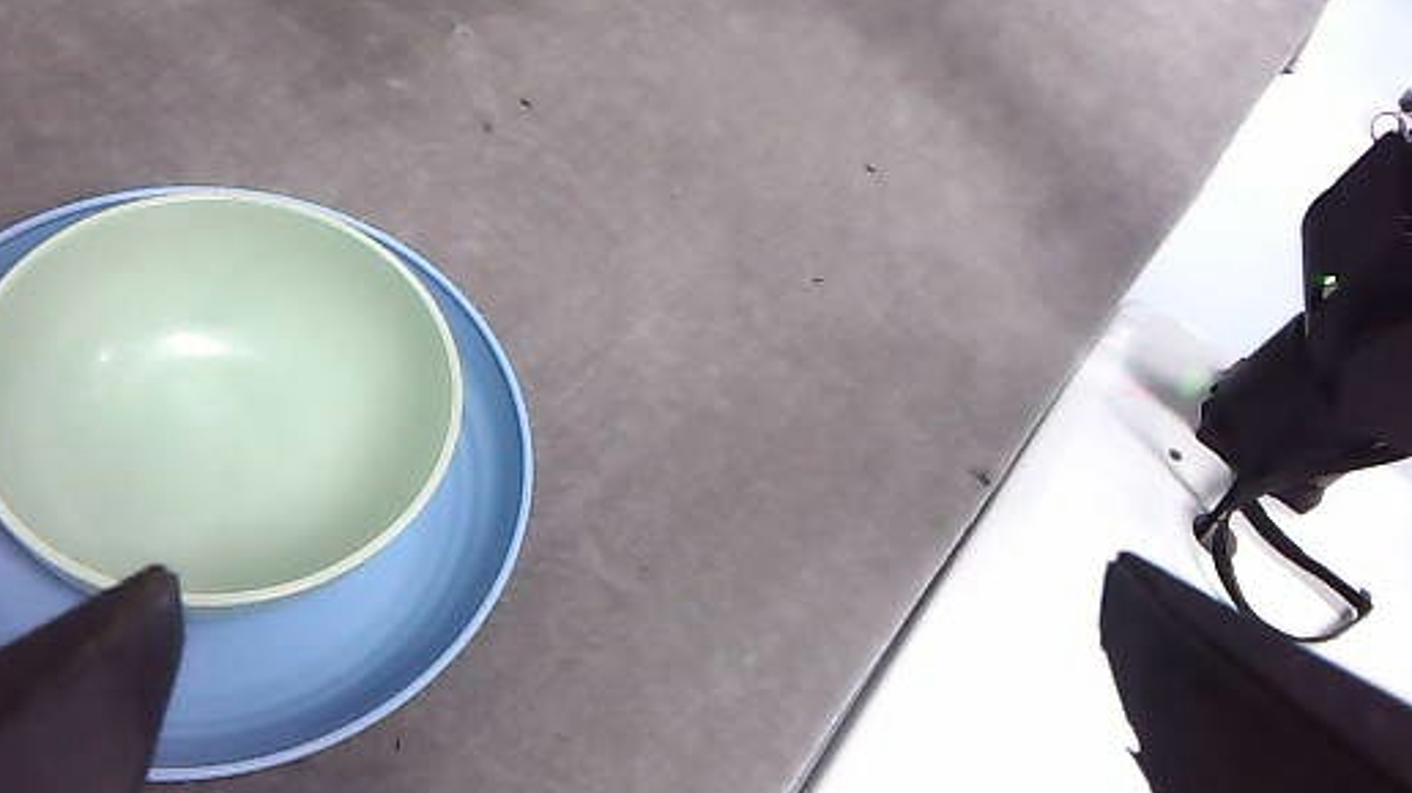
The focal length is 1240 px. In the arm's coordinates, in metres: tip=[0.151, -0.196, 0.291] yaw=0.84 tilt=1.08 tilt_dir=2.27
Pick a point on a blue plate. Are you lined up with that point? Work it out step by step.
Blue plate: pixel (302, 671)
Where the gripper would land if lowered vertically: below the image
Error right in the image ≈ -0.040 m
Error up in the image ≈ 0.101 m
Image right, in the arm's axes = (cos(yaw), sin(yaw)) = (cos(0.84), sin(0.84)) = (0.667, 0.745)
Image up, in the arm's axes = (-sin(yaw), cos(yaw)) = (-0.745, 0.667)
Move = error right × image right + error up × image up = -0.040 × (0.667, 0.745) + 0.101 × (-0.745, 0.667) = (-0.102, 0.038) m
Goal = tip + move = (0.151, -0.196) + (-0.102, 0.038) = (0.049, -0.158) m
Distance to move = √((-0.102)² + 0.038²) = 0.109 m
Lined up (within 0.02 m)? 0.109 ≥ 0.02, so no
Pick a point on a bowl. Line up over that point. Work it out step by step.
Bowl: pixel (209, 384)
Where the gripper would land if lowered vertically: below the image
Error right in the image ≈ -0.086 m
Error up in the image ≈ 0.195 m
Image right, in the arm's axes = (cos(yaw), sin(yaw)) = (cos(0.84), sin(0.84)) = (0.667, 0.745)
Image up, in the arm's axes = (-sin(yaw), cos(yaw)) = (-0.745, 0.667)
Move = error right × image right + error up × image up = -0.086 × (0.667, 0.745) + 0.195 × (-0.745, 0.667) = (-0.203, 0.066) m
Goal = tip + move = (0.151, -0.196) + (-0.203, 0.066) = (-0.052, -0.130) m
Distance to move = √((-0.203)² + 0.066²) = 0.213 m
Lined up before the move (within 0.02 m)? 0.213 ≥ 0.02, so no
